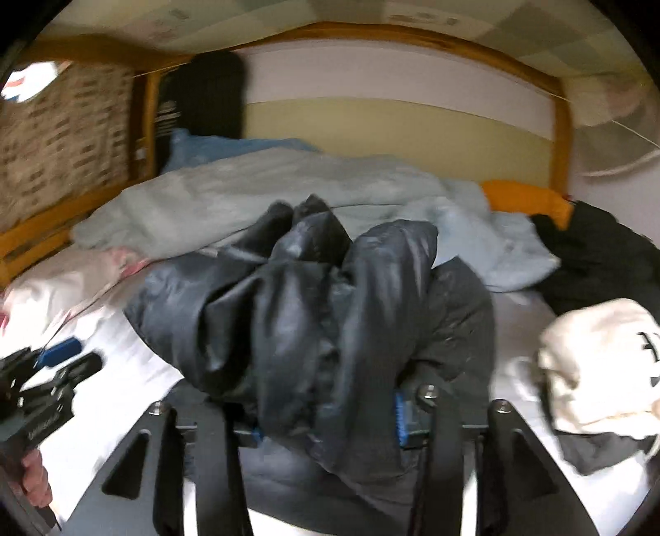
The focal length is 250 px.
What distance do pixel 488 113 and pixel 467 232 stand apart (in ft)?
2.254

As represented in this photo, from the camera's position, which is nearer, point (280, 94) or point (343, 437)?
point (343, 437)

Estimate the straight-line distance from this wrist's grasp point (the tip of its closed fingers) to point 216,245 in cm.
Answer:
57.9

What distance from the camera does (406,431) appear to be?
0.220 feet

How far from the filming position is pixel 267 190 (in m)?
0.593

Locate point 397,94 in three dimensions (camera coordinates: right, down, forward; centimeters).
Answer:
(26.4, -71.7, 77.3)

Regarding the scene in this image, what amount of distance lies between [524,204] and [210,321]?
1011 millimetres

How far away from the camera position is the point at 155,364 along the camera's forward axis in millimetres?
324

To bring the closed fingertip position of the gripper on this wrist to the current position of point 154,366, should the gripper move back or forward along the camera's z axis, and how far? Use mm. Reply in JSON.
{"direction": "forward", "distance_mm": 190}

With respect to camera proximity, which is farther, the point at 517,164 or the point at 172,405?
the point at 517,164

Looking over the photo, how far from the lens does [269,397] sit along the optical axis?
2.62 inches

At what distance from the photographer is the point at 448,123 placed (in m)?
0.797

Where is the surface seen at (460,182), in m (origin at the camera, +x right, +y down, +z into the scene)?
(0.419, -0.305, 0.695)

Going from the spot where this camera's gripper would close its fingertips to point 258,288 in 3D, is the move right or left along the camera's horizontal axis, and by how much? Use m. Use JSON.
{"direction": "left", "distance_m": 0.021}

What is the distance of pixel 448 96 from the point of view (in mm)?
741

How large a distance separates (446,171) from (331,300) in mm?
1034

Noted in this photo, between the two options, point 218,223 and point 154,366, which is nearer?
point 154,366

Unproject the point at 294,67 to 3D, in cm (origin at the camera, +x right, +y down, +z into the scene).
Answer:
(-14.2, -84.7, 75.1)

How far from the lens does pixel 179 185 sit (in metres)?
0.620

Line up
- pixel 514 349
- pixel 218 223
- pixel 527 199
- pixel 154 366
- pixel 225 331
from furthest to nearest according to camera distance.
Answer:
1. pixel 527 199
2. pixel 218 223
3. pixel 514 349
4. pixel 154 366
5. pixel 225 331

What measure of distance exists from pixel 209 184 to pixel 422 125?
31.51 inches

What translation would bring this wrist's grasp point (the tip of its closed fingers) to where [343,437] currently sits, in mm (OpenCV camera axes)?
(3, 15, -59)

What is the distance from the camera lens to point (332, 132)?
34.53 inches

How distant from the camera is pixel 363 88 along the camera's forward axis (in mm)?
778

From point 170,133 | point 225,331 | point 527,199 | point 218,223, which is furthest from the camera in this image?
point 170,133

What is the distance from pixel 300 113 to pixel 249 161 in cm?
37.4

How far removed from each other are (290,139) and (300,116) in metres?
0.136
